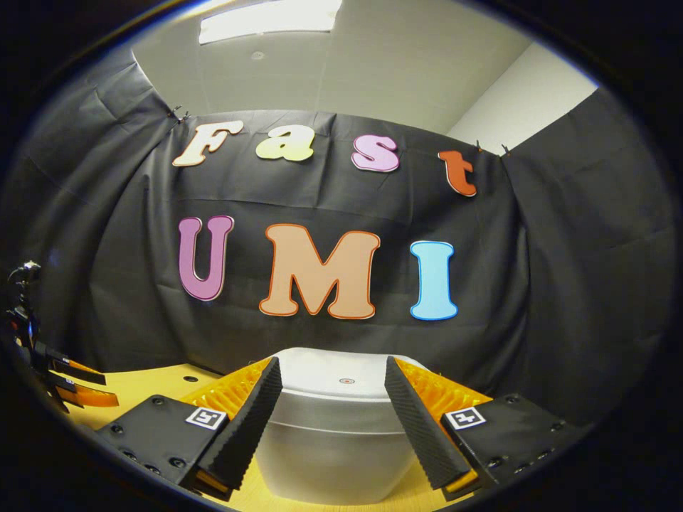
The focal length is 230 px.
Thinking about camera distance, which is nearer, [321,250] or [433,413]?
[433,413]

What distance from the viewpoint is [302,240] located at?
65.6 centimetres

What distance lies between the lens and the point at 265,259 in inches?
25.34

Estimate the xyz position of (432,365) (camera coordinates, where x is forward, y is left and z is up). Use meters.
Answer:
(0.609, -0.296, -0.398)

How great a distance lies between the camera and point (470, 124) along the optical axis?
4.897 ft

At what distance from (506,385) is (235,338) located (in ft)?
3.480

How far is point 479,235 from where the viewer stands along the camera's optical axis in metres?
0.745

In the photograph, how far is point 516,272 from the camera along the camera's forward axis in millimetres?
684

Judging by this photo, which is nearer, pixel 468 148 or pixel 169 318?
pixel 169 318

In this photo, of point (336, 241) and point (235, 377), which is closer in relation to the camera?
point (235, 377)

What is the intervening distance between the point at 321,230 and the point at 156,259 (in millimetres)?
632

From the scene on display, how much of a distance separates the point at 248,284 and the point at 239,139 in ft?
2.206

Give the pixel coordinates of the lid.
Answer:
[338,380]

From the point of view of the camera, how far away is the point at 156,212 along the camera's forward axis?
63.9 centimetres

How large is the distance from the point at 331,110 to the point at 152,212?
1930 millimetres

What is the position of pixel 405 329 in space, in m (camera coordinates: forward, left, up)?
(0.657, -0.205, -0.263)

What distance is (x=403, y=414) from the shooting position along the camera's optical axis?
9.3cm

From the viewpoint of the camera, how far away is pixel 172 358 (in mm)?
638

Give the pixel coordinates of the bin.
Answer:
[330, 440]
